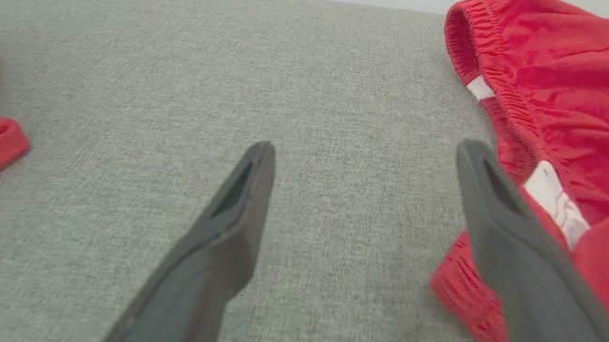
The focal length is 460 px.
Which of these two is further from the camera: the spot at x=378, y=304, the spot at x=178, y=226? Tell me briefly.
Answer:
The spot at x=178, y=226.
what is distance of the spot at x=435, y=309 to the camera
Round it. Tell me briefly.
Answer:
Roughly 0.16 m.
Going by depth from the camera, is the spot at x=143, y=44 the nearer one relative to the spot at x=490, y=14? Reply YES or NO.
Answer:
NO
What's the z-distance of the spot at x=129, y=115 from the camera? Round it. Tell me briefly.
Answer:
The depth is 0.24 m.
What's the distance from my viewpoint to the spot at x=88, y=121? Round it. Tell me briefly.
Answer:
About 0.23 m from the camera.
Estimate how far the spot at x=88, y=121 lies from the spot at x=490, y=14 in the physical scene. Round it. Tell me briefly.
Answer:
~0.22 m
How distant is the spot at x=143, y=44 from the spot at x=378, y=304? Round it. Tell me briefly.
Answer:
I'd say 0.22 m.
